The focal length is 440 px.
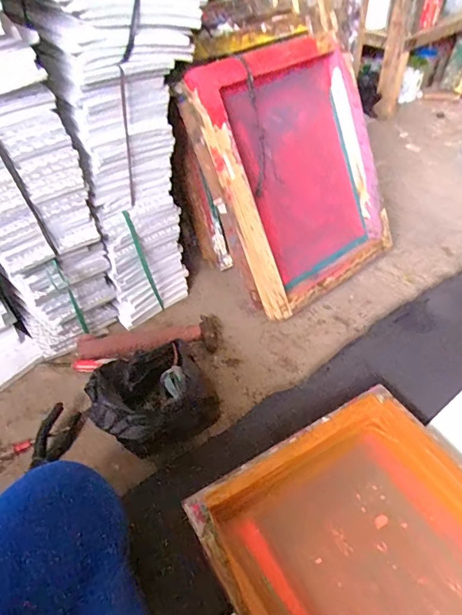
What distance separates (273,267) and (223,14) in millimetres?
560

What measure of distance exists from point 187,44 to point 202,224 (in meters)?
0.343

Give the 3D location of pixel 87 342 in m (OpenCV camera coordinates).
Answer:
(-0.268, 0.066, 0.826)

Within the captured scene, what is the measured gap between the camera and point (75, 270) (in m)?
0.767

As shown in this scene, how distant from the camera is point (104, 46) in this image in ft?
2.010

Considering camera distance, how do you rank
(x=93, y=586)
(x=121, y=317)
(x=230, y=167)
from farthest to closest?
1. (x=121, y=317)
2. (x=230, y=167)
3. (x=93, y=586)

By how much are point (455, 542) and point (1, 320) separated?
2.649 feet

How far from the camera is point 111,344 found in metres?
0.840

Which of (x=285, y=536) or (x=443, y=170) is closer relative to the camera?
(x=285, y=536)

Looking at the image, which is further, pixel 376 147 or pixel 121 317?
pixel 376 147

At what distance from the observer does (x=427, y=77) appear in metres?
1.490

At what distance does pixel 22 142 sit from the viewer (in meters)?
0.623

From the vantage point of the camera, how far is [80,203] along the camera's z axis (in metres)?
0.711

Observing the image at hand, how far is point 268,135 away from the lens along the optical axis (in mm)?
813

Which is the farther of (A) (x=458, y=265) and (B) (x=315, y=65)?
(A) (x=458, y=265)

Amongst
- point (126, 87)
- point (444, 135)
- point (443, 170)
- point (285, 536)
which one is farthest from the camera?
point (444, 135)

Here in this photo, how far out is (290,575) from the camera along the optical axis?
0.561m

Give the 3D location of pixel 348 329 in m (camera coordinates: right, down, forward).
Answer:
(0.233, 0.044, 0.876)

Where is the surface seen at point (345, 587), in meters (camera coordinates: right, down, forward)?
(0.144, 0.351, 0.554)

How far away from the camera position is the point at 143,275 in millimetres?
879

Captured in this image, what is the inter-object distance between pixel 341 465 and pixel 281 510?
0.111 meters

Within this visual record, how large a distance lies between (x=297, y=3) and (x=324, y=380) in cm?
72.8

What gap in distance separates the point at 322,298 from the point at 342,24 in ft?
1.704
